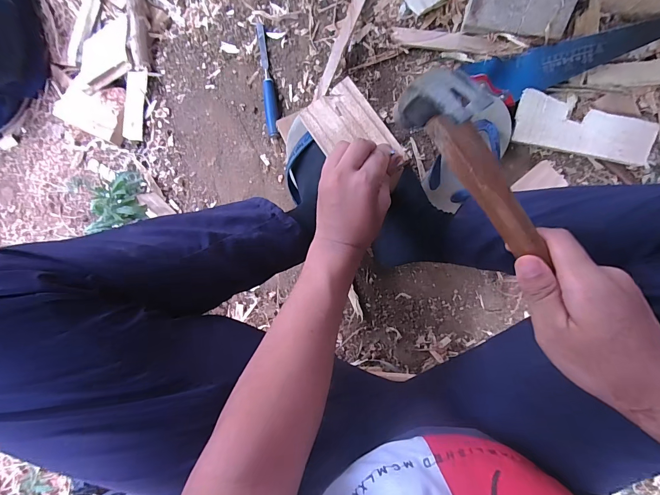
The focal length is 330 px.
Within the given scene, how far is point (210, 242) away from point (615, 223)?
15.80 inches

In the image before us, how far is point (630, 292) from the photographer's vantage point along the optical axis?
215 mm

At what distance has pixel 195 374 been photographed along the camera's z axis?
268mm

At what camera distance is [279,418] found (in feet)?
0.761

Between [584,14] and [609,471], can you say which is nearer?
[609,471]

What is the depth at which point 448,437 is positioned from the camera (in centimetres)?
27.0

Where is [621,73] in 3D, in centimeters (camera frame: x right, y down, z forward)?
(51.5, -30.8, 59.1)

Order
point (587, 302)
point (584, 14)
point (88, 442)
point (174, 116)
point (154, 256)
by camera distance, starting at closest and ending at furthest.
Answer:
point (587, 302) → point (88, 442) → point (154, 256) → point (584, 14) → point (174, 116)

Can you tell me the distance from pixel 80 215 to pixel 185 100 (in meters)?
0.345

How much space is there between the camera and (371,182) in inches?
12.26

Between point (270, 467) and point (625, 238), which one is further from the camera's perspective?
point (625, 238)

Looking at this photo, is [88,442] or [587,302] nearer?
[587,302]

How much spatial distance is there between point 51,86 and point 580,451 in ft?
4.306

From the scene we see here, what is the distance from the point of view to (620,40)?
57.3 centimetres

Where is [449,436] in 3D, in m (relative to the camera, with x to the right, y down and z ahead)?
(0.097, 0.153, 0.272)

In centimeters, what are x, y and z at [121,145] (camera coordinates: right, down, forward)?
(-46.2, -22.6, 74.3)

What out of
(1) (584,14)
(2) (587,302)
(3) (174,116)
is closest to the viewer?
(2) (587,302)

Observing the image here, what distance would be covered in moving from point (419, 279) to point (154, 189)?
56.7 cm

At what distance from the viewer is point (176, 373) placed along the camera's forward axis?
0.258 meters

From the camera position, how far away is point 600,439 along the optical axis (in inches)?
12.15

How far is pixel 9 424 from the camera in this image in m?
0.215

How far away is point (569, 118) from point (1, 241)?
1225mm

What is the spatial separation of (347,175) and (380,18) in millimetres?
466
